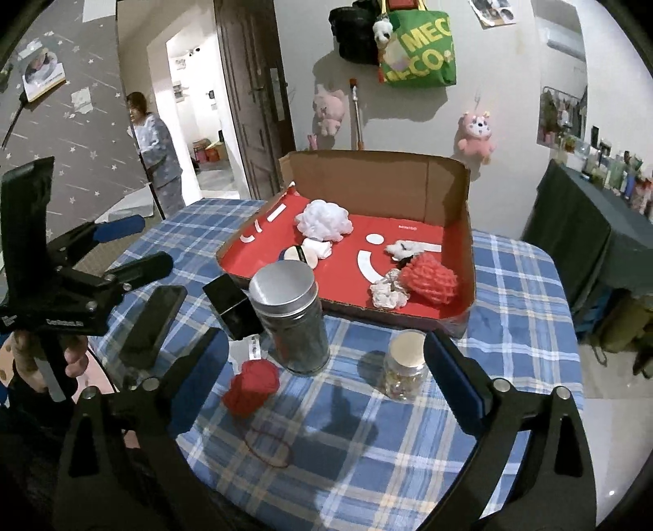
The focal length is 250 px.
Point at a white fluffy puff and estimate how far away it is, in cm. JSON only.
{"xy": [323, 221], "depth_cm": 40.7}
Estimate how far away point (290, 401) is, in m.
0.24
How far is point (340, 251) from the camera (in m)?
0.43
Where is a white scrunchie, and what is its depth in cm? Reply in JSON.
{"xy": [388, 292], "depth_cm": 30.6}
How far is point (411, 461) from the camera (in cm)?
17.1
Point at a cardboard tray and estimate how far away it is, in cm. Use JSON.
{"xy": [449, 176], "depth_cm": 39.0}
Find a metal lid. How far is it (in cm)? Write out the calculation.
Position in the image: (283, 286)
Edge pixels: (250, 298), (314, 278)
Size in the image = √((314 − 250)² + (298 − 278)²) = 67 px
True size ≈ 5.4 cm
Distance = focal length × true size / size in the image = 250 × 5.4 / 67 = 20.1 cm
